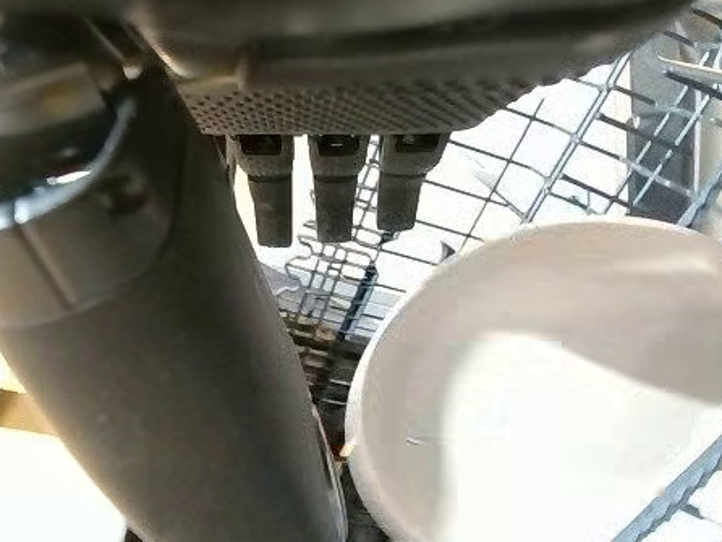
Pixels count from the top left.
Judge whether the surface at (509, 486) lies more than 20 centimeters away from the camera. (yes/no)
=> Yes.
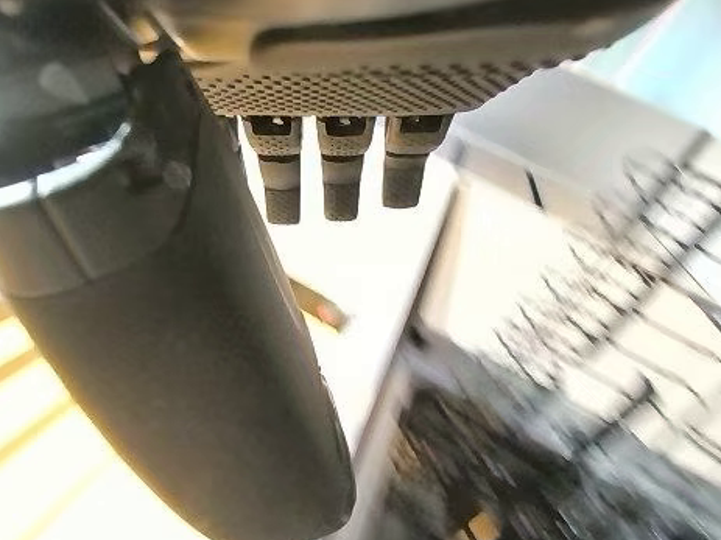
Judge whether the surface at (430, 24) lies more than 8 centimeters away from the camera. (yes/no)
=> No.
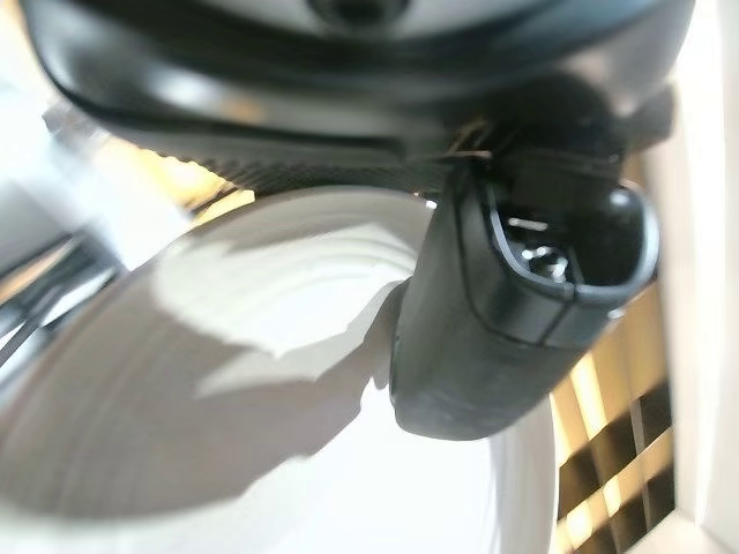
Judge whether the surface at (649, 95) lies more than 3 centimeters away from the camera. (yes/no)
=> Yes.
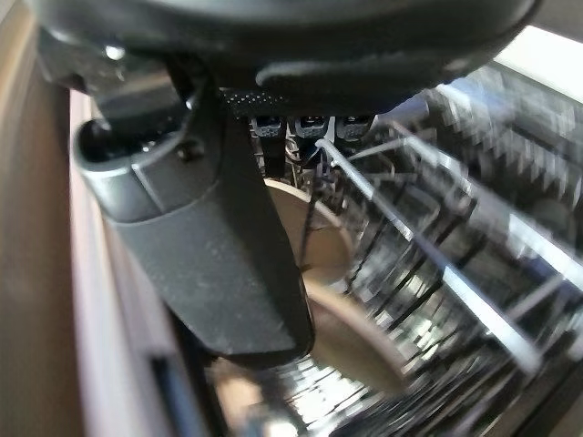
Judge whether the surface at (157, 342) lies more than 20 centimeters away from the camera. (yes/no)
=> No.
